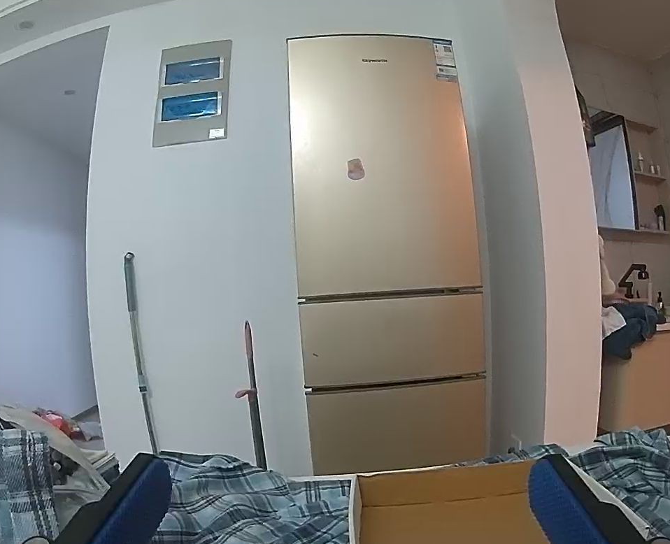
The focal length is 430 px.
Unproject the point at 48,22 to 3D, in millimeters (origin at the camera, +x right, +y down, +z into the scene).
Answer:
(-1496, -1380, 1606)

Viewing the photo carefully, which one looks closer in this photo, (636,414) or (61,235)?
(636,414)

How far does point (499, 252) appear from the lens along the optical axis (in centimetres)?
162.7

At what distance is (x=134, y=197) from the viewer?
166.8 centimetres

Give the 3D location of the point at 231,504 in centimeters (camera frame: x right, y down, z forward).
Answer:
(-10.9, 23.3, 38.3)

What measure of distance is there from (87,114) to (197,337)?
223.6cm

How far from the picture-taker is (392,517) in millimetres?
385

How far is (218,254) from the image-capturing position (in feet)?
5.473

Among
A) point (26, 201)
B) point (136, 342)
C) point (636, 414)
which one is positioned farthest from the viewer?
point (26, 201)

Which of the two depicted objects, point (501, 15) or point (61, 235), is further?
point (61, 235)

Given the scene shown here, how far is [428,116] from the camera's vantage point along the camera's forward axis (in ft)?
3.982

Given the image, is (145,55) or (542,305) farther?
(145,55)

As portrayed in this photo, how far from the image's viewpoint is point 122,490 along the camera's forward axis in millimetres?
78

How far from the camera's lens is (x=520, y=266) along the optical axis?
1455mm

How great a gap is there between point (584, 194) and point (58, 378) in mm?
3688

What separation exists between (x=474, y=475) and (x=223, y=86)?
178.3 cm

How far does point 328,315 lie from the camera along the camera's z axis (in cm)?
116.1

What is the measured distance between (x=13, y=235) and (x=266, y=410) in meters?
2.469

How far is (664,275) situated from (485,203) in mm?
1075

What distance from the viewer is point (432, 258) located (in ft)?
3.888

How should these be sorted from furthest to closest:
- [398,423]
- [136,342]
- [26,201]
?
1. [26,201]
2. [136,342]
3. [398,423]

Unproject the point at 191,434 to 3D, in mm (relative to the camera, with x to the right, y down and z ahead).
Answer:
(-600, 652, 1609)

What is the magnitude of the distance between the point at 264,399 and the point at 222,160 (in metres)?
0.985
